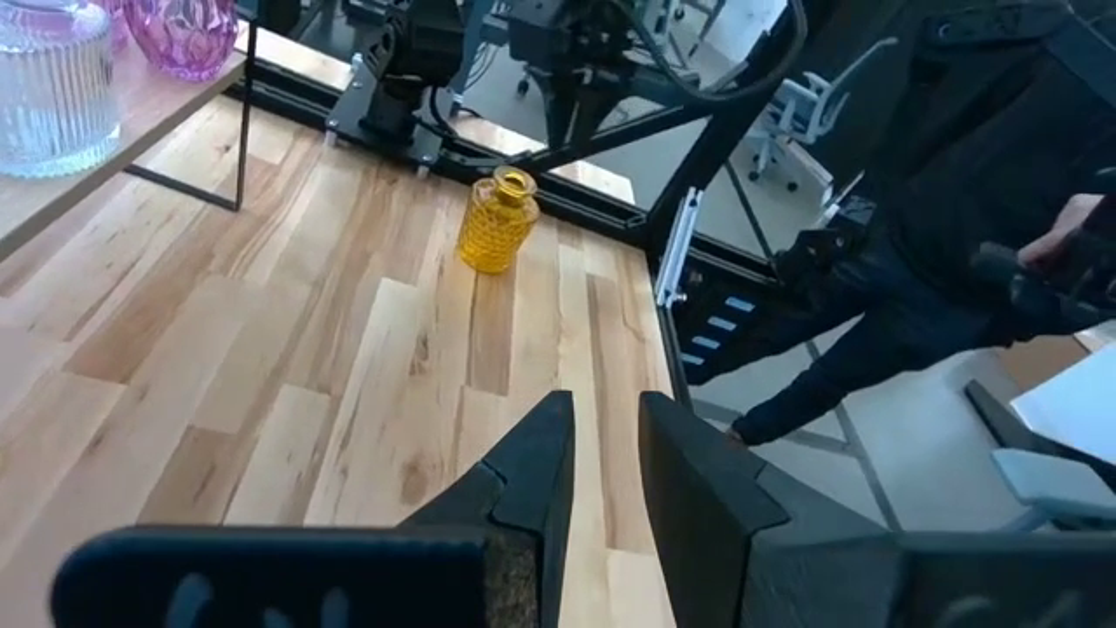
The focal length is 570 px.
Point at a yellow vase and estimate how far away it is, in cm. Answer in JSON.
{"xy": [501, 215], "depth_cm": 56.1}
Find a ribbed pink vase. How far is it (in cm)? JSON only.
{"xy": [183, 28], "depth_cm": 34.6}
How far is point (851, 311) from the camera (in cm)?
82.6
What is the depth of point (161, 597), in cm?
3.5
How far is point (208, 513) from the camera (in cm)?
33.9
